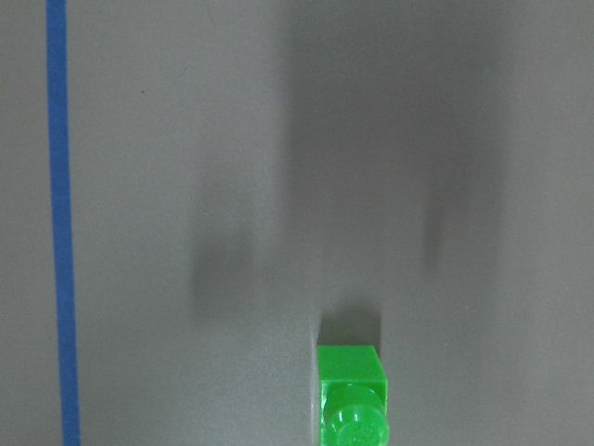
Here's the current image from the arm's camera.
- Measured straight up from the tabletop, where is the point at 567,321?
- 0.0 inches
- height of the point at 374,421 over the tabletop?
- 2.0 inches
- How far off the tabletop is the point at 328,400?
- 1.5 inches
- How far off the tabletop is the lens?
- 8.7 inches
